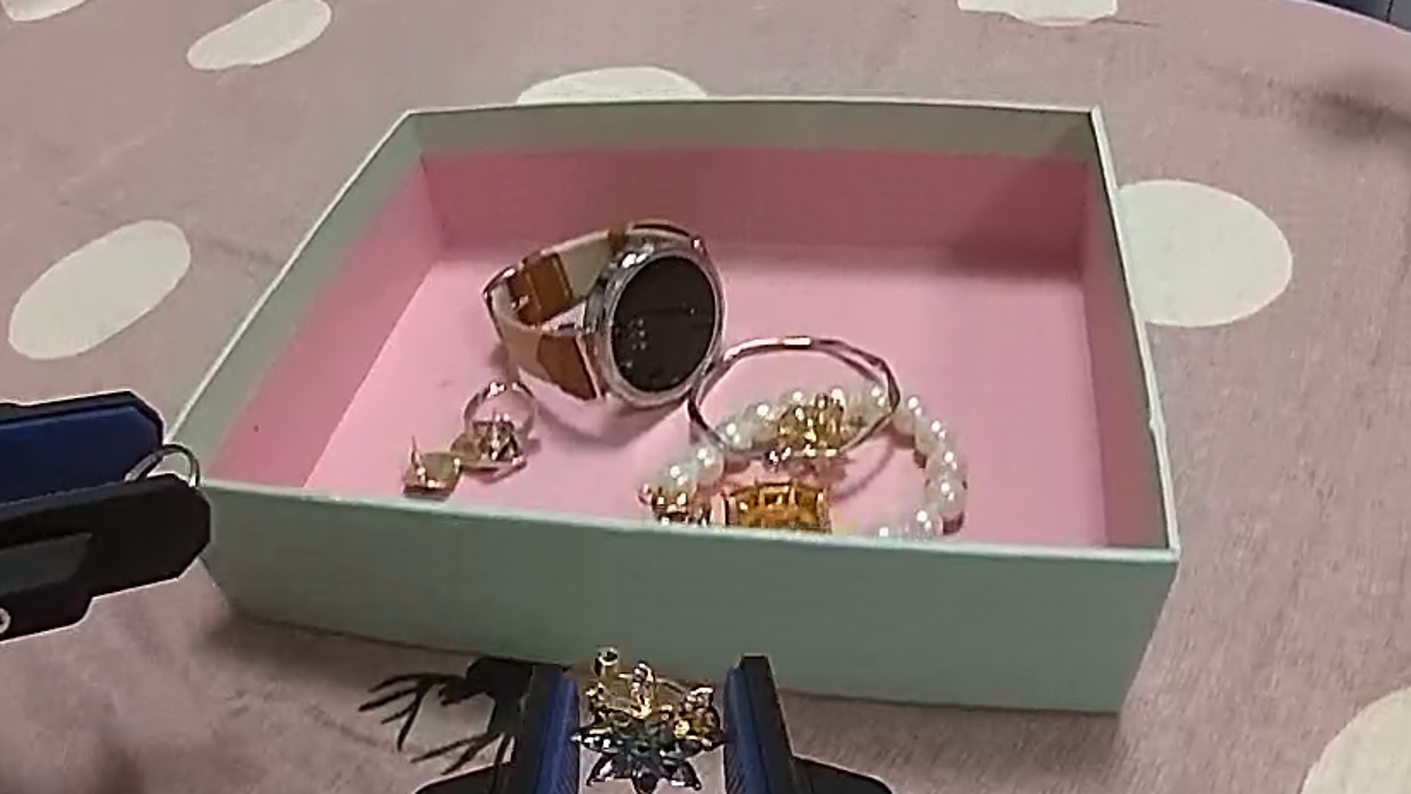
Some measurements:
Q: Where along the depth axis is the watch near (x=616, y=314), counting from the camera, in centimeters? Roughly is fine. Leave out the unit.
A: 24
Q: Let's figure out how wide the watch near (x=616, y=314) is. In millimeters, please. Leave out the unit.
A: 55
